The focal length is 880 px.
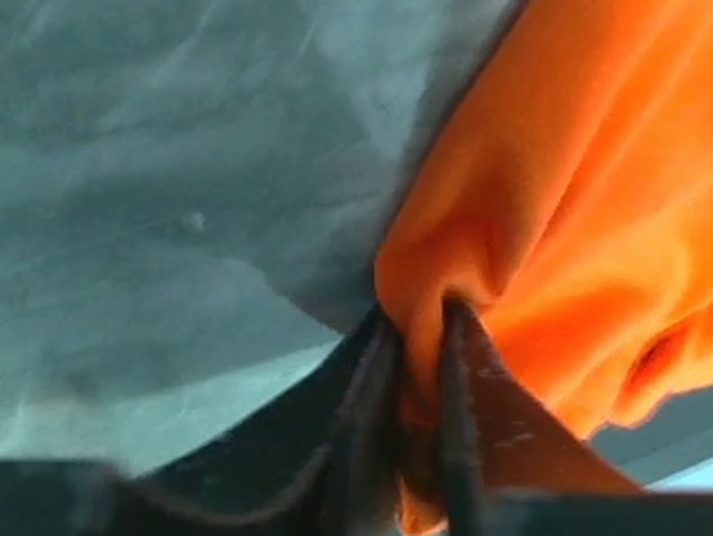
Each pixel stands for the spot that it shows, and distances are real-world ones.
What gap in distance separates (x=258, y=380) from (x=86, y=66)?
0.251ft

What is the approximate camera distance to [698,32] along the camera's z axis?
11.7 centimetres

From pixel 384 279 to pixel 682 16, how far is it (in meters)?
0.057

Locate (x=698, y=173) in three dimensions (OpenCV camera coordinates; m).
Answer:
(0.060, -0.016, 0.148)

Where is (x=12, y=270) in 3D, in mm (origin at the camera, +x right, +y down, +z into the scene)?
(-38, 0, 103)

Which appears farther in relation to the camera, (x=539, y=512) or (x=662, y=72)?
(x=662, y=72)

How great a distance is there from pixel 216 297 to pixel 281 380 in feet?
0.110

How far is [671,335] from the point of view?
202 mm

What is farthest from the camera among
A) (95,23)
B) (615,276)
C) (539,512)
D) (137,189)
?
(615,276)

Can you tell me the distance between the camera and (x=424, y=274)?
0.131 metres

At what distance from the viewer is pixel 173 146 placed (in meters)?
0.097

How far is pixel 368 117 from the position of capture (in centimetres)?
10.7

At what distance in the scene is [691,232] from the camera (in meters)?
0.164

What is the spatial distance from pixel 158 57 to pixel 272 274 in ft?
0.151

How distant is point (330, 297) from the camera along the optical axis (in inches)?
5.44

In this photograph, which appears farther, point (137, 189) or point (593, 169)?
point (593, 169)

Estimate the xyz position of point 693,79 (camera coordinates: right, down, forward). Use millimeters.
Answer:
(52, -29, 128)

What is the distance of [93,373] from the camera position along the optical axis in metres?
0.127

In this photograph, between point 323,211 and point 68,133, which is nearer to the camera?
point 68,133

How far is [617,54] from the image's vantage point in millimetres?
107

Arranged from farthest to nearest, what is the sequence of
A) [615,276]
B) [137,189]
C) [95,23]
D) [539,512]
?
[615,276] > [137,189] > [95,23] > [539,512]

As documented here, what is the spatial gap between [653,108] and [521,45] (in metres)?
0.033
